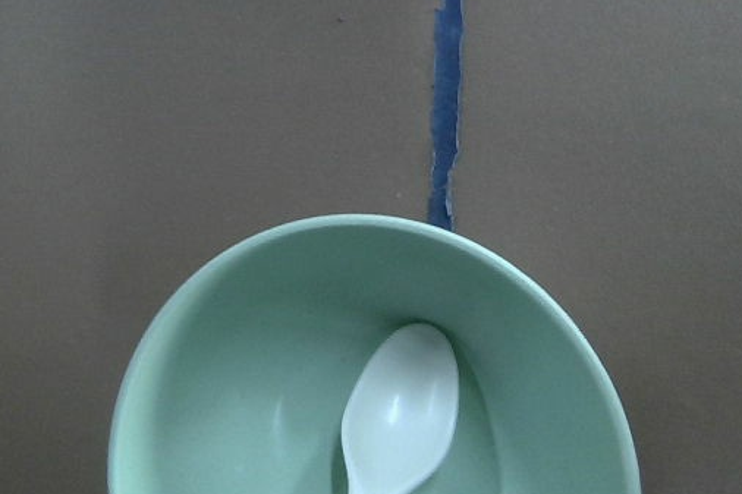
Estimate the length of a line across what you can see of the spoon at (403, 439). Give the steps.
Physical span ≈ 3.2 cm
Edge pixels: (342, 434), (449, 444)
Apparent span = sqrt((449 - 342)^2 + (444 - 434)^2) = 107 px
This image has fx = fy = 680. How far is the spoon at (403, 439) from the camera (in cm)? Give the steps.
Distance = focal length * physical span / apparent span = 680 * 3.2 / 107 = 20.3 cm
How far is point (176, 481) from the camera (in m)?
0.204
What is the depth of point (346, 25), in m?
0.232
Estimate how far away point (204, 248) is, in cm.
23.9
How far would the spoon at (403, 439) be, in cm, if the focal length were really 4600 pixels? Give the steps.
Distance = focal length * physical span / apparent span = 4600 * 3.2 / 107 = 137.6 cm
